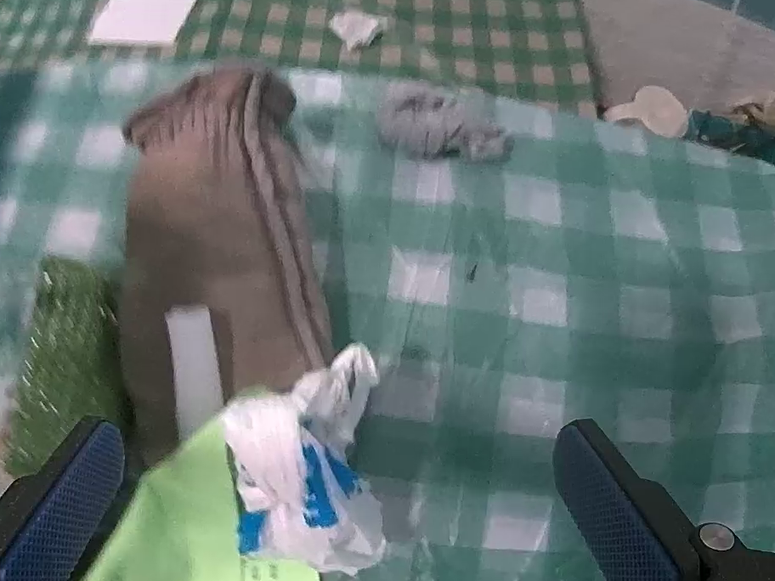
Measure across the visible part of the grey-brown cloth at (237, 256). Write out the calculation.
True size ~ 9.1 cm
Endpoints: (120, 276), (311, 245)
Size in the image = sqrt((311 - 120)**2 + (276 - 245)**2) = 193 px
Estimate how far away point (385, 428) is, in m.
0.249
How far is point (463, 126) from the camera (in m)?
0.270
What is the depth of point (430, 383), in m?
0.255
